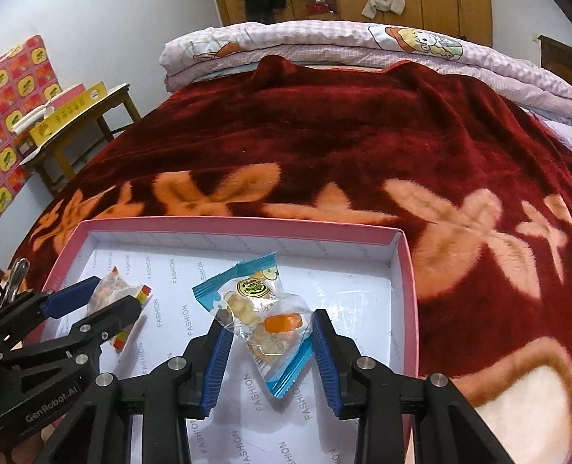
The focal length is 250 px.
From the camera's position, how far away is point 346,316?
13.9 cm

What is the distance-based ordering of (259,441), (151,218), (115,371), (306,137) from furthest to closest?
(306,137)
(151,218)
(115,371)
(259,441)

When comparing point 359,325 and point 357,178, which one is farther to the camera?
point 357,178

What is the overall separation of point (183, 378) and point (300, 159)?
9.25 inches

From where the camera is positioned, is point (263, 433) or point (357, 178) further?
point (357, 178)

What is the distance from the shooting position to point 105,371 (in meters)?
0.125

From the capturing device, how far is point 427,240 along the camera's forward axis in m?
0.158

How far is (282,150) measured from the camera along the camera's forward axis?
279 mm

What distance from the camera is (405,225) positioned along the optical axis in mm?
172

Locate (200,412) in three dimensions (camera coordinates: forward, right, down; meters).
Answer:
(0.056, -0.025, 0.052)

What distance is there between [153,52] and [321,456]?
242.2 centimetres

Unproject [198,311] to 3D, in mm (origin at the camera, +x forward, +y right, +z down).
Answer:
(151, -57, 52)

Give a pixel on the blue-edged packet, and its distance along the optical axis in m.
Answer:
(263, 316), 0.104 m

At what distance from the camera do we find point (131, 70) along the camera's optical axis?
1.320 m

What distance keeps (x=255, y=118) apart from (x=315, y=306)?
0.310 metres

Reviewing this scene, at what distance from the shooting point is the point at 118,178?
289 millimetres

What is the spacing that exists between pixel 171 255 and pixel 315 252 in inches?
4.39

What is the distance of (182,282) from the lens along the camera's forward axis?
0.166 metres
